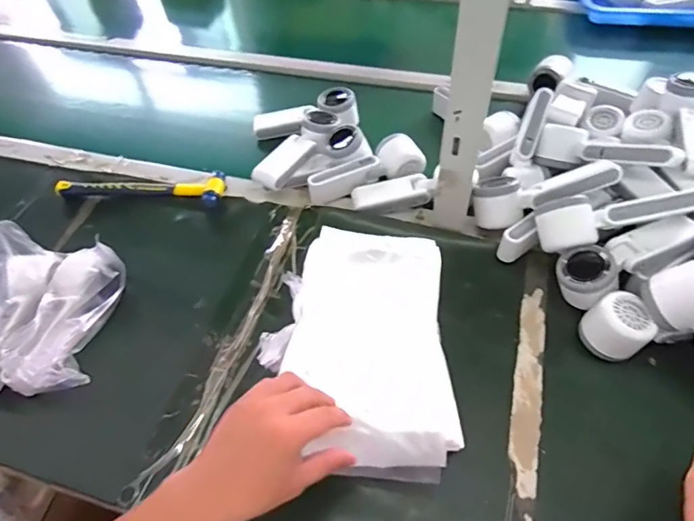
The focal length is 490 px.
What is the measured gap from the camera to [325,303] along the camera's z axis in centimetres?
51.8

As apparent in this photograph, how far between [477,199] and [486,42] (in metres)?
0.206

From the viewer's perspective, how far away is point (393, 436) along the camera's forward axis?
433 millimetres

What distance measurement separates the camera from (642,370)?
1.653 feet

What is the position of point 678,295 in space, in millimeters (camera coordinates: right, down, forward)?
(321, 34, 470)

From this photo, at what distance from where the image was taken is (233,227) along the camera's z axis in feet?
2.177

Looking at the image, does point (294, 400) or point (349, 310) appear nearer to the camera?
point (294, 400)

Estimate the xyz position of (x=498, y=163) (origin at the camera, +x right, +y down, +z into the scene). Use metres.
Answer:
(0.211, -0.135, 0.672)

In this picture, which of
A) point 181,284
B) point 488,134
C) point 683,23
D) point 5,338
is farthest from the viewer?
point 683,23

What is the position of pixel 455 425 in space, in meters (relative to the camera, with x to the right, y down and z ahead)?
(0.103, 0.156, 0.458)

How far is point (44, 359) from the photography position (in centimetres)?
50.0

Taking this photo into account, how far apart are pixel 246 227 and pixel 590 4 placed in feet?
2.811

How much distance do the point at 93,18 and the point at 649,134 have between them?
1.822m

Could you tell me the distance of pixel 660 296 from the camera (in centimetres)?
48.1

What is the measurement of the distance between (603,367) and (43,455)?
62.6 cm

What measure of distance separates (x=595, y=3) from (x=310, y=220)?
2.620ft

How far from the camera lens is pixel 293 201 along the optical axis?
2.273 ft

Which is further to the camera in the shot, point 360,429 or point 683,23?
point 683,23

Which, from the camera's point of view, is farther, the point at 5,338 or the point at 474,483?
the point at 5,338

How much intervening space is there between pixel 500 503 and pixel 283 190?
0.468m

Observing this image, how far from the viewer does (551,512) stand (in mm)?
434

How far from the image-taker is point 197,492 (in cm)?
33.6

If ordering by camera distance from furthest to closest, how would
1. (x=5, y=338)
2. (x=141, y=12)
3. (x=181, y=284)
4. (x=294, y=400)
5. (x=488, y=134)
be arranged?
(x=141, y=12), (x=488, y=134), (x=181, y=284), (x=5, y=338), (x=294, y=400)
